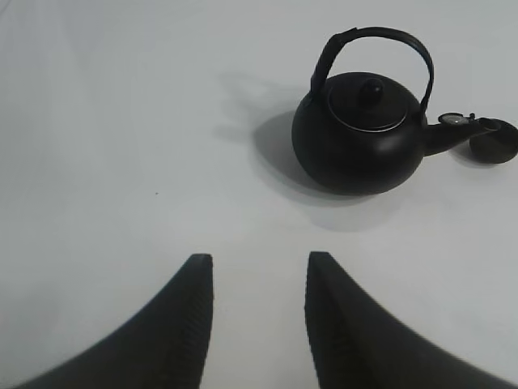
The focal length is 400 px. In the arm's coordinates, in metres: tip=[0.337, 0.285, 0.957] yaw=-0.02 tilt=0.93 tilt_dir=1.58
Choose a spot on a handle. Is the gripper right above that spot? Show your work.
Handle: pixel (337, 42)
Spot straight below the gripper: (264, 373)
Gap right in the image ~ 0.064 m
Gap up in the image ~ 0.233 m
Image right, in the arm's axes = (cos(yaw), sin(yaw)) = (cos(-0.02), sin(-0.02)) = (1.000, -0.020)
Image up, in the arm's axes = (-sin(yaw), cos(yaw)) = (0.020, 1.000)
Move = gap right * image right + gap up * image up = 0.064 * (1.000, -0.020) + 0.233 * (0.020, 1.000) = (0.069, 0.232) m
New position = tip + move = (0.337, 0.285) + (0.069, 0.232) = (0.406, 0.517) m
Length of the move = sqrt(0.069**2 + 0.232**2) = 0.242 m
Lined up (within 0.02 m)? 0.242 >= 0.02, so no
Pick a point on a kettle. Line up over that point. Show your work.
Kettle: pixel (362, 134)
Spot straight below the gripper: (264, 373)
Gap right in the image ~ 0.083 m
Gap up in the image ~ 0.166 m
Image right, in the arm's axes = (cos(yaw), sin(yaw)) = (cos(-0.02), sin(-0.02)) = (1.000, -0.020)
Image up, in the arm's axes = (-sin(yaw), cos(yaw)) = (0.020, 1.000)
Move = gap right * image right + gap up * image up = 0.083 * (1.000, -0.020) + 0.166 * (0.020, 1.000) = (0.086, 0.164) m
New position = tip + move = (0.337, 0.285) + (0.086, 0.164) = (0.423, 0.449) m
Length of the move = sqrt(0.086**2 + 0.164**2) = 0.185 m
Lined up before the move (within 0.02 m)? 0.185 >= 0.02, so no
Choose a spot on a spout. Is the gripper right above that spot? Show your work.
Spout: pixel (448, 137)
Spot straight below the gripper: (264, 373)
Gap right in the image ~ 0.161 m
Gap up in the image ~ 0.175 m
Image right, in the arm's axes = (cos(yaw), sin(yaw)) = (cos(-0.02), sin(-0.02)) = (1.000, -0.020)
Image up, in the arm's axes = (-sin(yaw), cos(yaw)) = (0.020, 1.000)
Move = gap right * image right + gap up * image up = 0.161 * (1.000, -0.020) + 0.175 * (0.020, 1.000) = (0.165, 0.172) m
New position = tip + move = (0.337, 0.285) + (0.165, 0.172) = (0.502, 0.457) m
Length of the move = sqrt(0.165**2 + 0.172**2) = 0.238 m
Lined up (within 0.02 m)? 0.238 >= 0.02, so no
